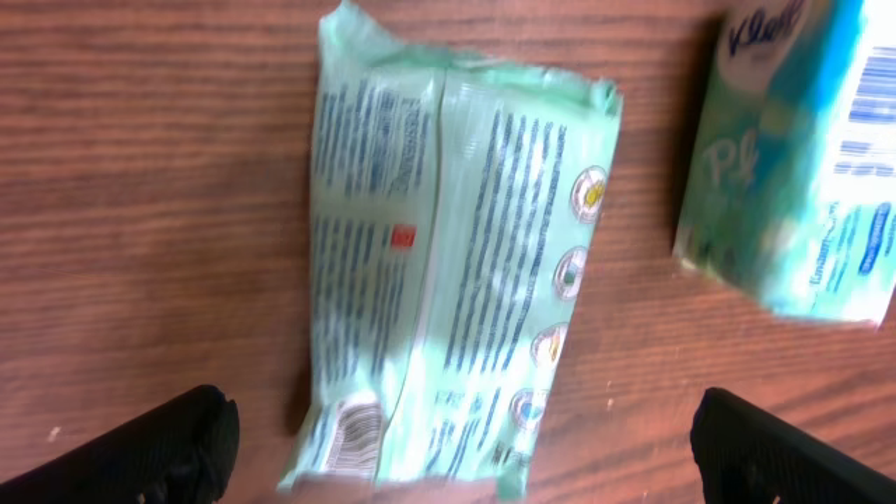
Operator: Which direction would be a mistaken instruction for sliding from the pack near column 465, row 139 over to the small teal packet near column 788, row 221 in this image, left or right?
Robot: Left.
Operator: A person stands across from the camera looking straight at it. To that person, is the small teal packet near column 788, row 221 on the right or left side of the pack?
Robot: Left.
